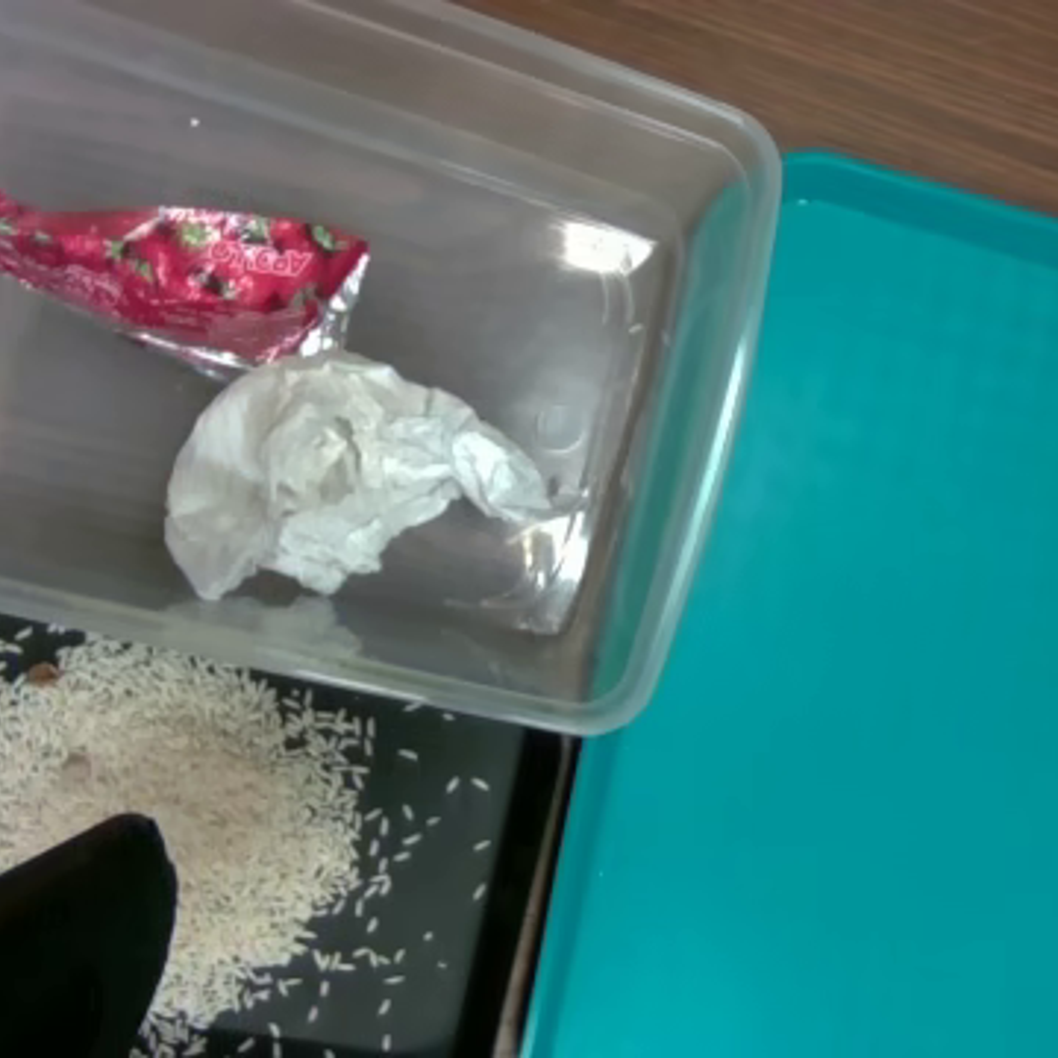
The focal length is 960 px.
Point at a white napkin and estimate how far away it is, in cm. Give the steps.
Pixel: (330, 454)
Opposite edges: (164, 526), (474, 416)
Apparent size = √((474 - 164)² + (526 - 416)²) = 329 px
Physical size ≈ 10.6 cm
Depth = focal length × physical size / apparent size = 960 × 10.6 / 329 = 30.9 cm
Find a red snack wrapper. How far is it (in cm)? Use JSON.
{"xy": [221, 283], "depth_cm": 32.7}
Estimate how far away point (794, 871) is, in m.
0.390
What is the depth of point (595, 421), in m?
0.372
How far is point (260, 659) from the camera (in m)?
0.264
